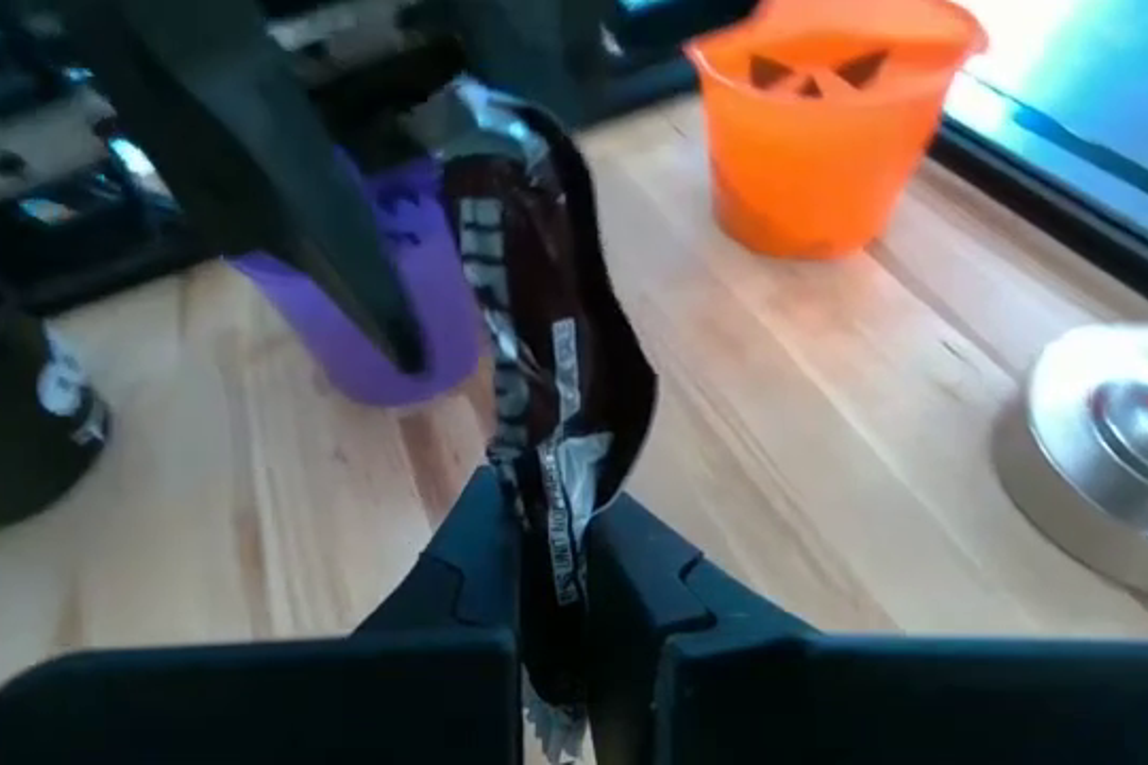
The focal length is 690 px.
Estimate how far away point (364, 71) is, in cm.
13.8
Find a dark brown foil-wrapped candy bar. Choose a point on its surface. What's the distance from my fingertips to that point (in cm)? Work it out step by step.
Where the fingertips would meet: at (559, 499), depth ~ 10.9 cm
Dark brown foil-wrapped candy bar: at (575, 381), depth ~ 8.4 cm
Ahead = object depth - fingertip depth = 8.4 - 10.9 = -2.5 cm
Right of the fingertips ~ -0.1 cm
Down from the fingertips ~ -1.9 cm
Total distance = sqrt(ahead**2 + right**2 + down**2) = sqrt((-2.5)**2 + (-0.1)**2 + (-1.9)**2) = 3.1 cm
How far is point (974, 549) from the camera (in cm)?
30.7
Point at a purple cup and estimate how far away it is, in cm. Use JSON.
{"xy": [366, 379], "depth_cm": 39.8}
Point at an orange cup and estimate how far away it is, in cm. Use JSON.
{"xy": [825, 75], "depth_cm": 45.7}
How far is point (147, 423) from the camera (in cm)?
44.5
